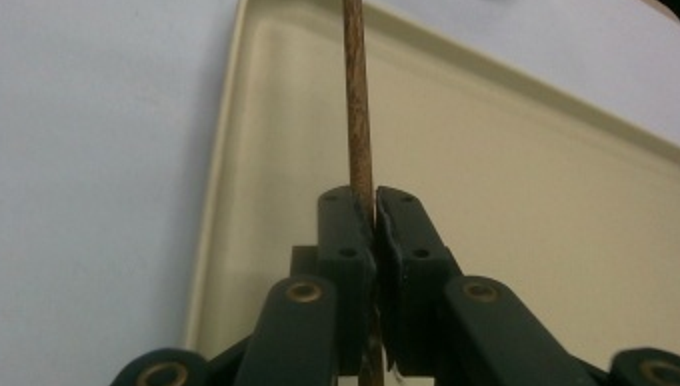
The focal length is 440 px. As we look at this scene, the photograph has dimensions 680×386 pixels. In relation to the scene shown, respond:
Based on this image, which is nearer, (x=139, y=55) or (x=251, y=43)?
(x=139, y=55)

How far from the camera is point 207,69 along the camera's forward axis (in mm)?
158

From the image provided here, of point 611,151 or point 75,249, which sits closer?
point 75,249

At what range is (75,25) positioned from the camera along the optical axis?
0.142 metres

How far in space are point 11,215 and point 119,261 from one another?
2.9cm

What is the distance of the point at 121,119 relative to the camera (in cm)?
13.4

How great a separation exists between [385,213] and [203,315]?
0.061 metres

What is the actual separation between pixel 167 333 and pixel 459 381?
0.080 m

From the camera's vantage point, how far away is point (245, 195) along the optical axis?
140 mm

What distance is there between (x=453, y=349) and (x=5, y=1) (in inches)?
6.47

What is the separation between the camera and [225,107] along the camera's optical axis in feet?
0.453

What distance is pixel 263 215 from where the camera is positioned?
0.140m

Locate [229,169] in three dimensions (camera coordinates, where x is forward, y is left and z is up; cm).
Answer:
(14.0, 3.6, 0.8)

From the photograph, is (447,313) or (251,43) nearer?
(447,313)

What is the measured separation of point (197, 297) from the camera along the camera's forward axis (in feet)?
0.378

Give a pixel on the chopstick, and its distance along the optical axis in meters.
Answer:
(355,107), 0.123 meters

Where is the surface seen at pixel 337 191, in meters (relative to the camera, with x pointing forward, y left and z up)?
(0.108, 0.001, 0.000)

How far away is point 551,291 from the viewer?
19.4 centimetres
